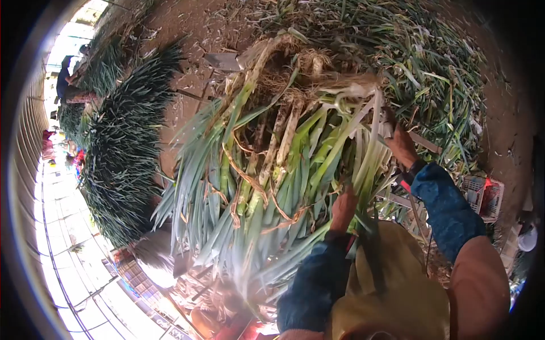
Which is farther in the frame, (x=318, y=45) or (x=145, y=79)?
(x=145, y=79)

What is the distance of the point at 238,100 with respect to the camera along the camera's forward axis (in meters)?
0.48

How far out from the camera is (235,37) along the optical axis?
109.3 cm

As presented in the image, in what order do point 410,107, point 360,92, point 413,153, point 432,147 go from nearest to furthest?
point 413,153, point 360,92, point 432,147, point 410,107

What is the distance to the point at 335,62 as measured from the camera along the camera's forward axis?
639 mm

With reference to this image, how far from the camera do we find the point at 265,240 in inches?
23.92

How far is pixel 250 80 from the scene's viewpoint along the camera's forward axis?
0.47 metres

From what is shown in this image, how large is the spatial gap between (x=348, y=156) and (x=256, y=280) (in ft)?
2.11

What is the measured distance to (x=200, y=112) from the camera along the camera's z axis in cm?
85.4

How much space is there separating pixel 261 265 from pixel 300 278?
0.37 meters

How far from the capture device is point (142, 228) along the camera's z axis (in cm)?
125.7

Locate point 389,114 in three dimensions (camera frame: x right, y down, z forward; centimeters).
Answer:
(32.1, -17.7, 41.4)

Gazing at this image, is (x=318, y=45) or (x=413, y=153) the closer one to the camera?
(x=413, y=153)

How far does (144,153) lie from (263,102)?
1393 mm

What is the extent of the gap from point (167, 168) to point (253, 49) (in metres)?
1.43

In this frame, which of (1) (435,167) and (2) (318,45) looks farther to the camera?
(2) (318,45)

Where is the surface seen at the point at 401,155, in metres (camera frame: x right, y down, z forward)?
(0.298, -0.047, 0.348)

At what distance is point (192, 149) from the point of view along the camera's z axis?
53.2 centimetres

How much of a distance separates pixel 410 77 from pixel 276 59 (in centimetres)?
84.9

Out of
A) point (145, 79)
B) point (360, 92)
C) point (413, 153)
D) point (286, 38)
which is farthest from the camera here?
point (145, 79)

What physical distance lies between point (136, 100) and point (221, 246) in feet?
4.62

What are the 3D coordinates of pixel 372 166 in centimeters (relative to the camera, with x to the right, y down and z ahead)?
(34.5, -3.2, 58.5)

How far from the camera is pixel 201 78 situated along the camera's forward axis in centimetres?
122.0
